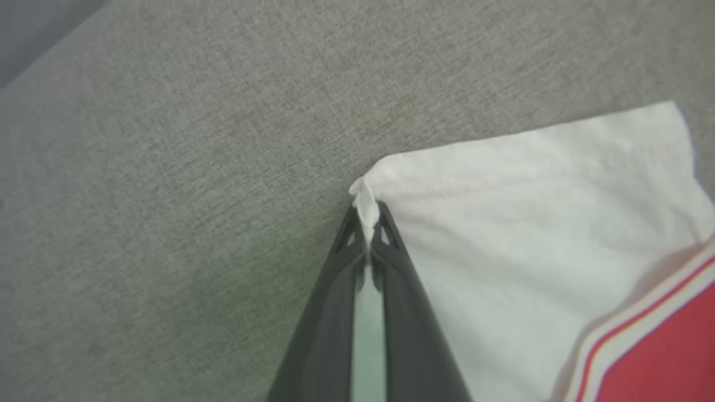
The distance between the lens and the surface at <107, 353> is 9.5 cm.
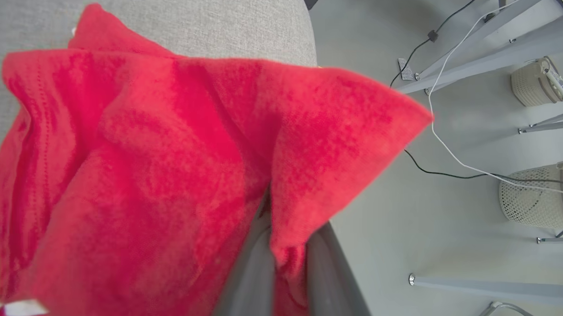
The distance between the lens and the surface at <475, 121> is 117.0 cm.
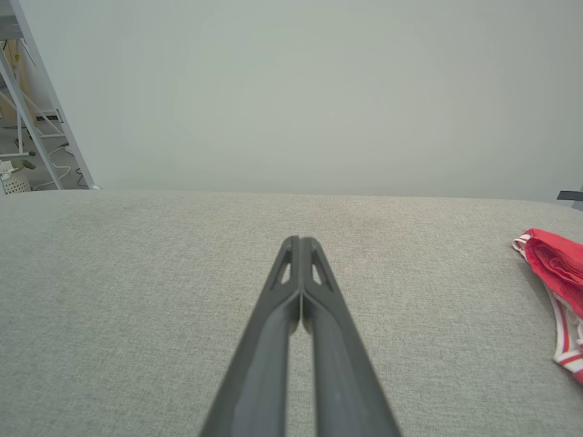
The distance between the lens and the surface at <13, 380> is 22.4 cm.
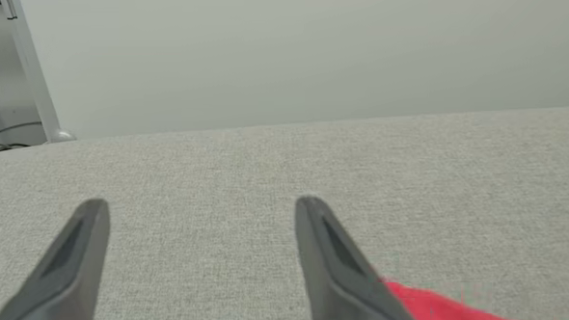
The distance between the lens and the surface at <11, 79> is 162.8 cm.
